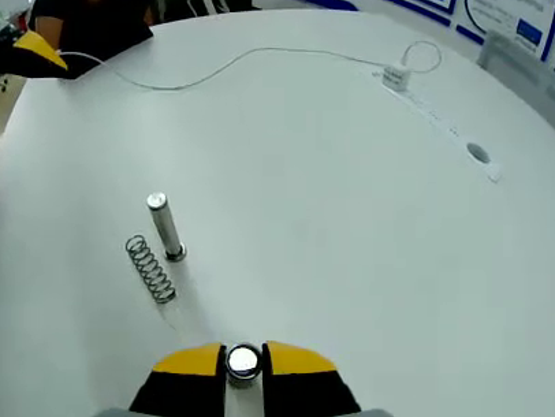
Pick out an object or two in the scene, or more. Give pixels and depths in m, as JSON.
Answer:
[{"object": "pin", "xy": [242, 364], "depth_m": 0.107}]

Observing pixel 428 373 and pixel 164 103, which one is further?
pixel 164 103

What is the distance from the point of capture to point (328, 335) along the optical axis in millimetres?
168

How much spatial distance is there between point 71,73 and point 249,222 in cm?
44.7

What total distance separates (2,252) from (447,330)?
376 mm

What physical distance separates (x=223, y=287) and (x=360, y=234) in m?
0.11

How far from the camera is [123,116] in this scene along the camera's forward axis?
0.985 ft

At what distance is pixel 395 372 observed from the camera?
154mm

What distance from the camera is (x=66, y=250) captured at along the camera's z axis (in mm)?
182

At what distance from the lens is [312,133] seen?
29.9 cm

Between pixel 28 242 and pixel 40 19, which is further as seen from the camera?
pixel 40 19

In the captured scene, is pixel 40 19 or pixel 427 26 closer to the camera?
pixel 40 19

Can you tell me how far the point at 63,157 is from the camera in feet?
0.82

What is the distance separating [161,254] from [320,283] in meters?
0.11

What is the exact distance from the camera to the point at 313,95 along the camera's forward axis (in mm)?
356

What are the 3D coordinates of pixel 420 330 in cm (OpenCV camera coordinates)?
(10.3, 8.4, 17.3)

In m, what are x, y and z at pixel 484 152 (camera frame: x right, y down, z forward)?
(0.300, -0.079, 0.331)

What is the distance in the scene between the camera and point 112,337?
0.15 m
